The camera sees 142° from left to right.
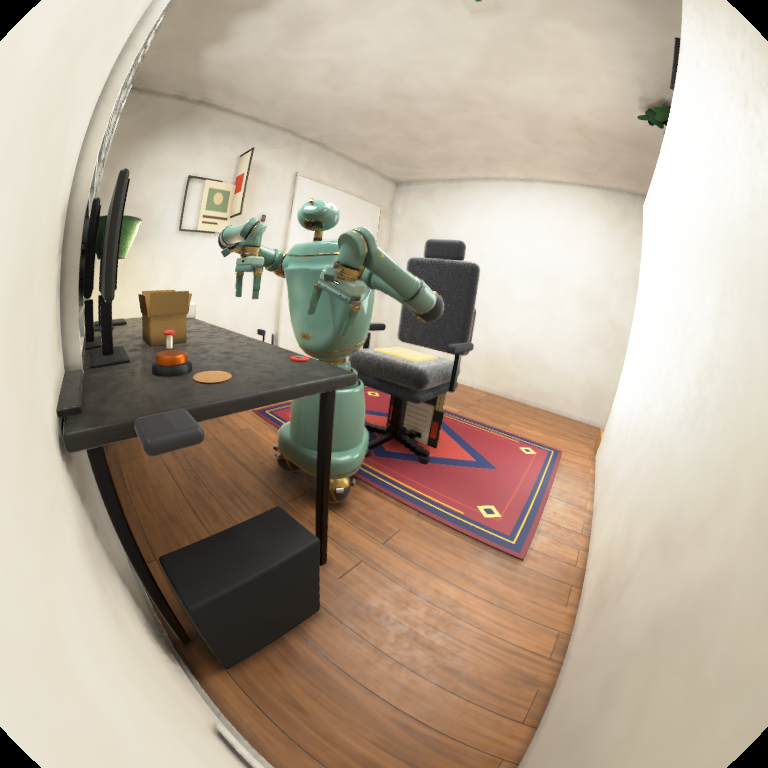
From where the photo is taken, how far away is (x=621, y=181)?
196.8 cm

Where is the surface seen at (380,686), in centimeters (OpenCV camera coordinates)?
(-1.0, 83.0, 56.2)

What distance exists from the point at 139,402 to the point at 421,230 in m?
3.97

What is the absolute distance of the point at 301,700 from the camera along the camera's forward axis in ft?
1.59

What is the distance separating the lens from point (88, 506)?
38.3 cm

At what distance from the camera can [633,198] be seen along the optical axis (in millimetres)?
2080

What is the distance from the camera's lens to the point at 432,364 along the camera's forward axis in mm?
1705

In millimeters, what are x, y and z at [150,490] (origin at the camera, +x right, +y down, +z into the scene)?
(-1121, 511, 1133)

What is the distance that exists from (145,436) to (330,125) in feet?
10.43

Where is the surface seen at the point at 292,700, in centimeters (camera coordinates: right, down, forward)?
(-23.8, 82.5, 47.9)

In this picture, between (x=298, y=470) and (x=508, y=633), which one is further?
(x=298, y=470)

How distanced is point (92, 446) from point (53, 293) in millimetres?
318

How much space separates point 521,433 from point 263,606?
236.9cm

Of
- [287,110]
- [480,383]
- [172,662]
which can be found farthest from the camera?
[480,383]

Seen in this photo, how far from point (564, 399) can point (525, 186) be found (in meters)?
2.46

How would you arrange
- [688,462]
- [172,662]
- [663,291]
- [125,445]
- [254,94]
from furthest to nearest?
1. [254,94]
2. [125,445]
3. [663,291]
4. [688,462]
5. [172,662]

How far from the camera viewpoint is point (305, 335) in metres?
1.21

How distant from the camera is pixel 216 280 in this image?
7.771ft

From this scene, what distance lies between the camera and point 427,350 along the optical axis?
396.2cm

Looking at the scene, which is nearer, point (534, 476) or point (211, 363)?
point (211, 363)

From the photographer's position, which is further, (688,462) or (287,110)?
(287,110)

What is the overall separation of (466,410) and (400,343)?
167.1 centimetres

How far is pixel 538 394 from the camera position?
124.92 inches
